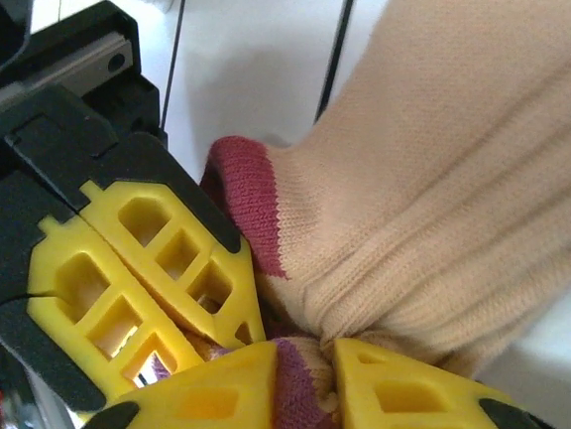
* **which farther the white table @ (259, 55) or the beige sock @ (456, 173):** the white table
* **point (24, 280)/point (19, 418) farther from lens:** point (19, 418)
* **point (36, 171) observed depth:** 86 millimetres
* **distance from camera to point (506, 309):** 77 millimetres
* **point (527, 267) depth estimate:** 75 millimetres
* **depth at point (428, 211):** 83 millimetres
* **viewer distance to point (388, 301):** 86 millimetres
